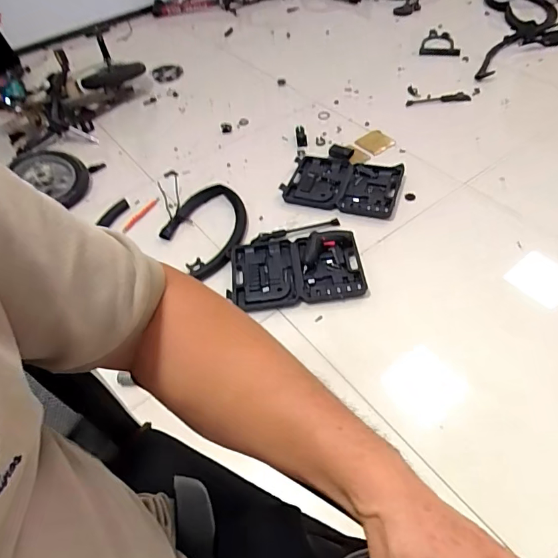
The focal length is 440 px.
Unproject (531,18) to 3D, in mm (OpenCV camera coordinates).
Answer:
(1152, -1187, 1944)

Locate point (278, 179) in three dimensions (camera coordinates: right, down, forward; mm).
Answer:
(0, -356, 1572)

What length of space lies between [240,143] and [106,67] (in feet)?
2.52

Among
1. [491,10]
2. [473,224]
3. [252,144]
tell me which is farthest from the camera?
[491,10]

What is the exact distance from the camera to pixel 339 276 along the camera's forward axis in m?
1.26

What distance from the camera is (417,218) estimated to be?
4.599 feet

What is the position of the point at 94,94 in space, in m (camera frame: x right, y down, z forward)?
(-0.794, -0.794, 1.928)

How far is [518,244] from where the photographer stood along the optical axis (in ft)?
4.23

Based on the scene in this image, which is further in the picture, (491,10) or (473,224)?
(491,10)

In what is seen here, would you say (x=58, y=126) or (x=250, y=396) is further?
(x=58, y=126)

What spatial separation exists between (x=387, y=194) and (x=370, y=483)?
1.30 meters

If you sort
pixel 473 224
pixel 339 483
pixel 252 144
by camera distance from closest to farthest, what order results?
pixel 339 483 → pixel 473 224 → pixel 252 144

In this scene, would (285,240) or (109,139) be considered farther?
(109,139)

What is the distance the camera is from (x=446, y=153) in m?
1.59

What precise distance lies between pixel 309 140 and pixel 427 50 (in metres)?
0.81

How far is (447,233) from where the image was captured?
1.35 metres

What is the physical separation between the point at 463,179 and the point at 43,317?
1.49m

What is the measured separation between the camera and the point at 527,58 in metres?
1.85

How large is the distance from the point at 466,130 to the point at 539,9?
85.0cm

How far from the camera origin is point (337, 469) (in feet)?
0.89

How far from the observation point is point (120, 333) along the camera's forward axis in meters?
0.29

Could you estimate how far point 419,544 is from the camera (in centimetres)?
23.7

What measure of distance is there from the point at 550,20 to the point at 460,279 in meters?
1.59
